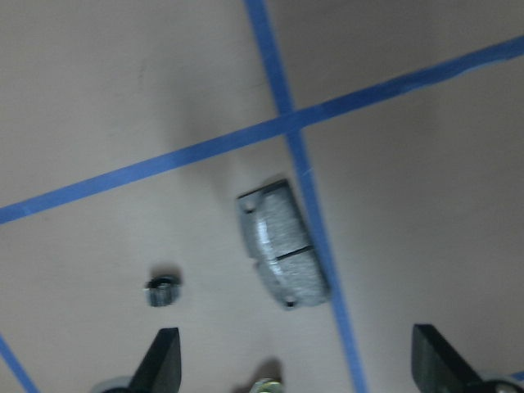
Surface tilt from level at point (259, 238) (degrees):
15
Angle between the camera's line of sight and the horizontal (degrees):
70
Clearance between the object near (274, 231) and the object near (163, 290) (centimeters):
5.2
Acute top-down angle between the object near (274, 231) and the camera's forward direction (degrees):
21
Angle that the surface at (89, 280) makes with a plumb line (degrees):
90
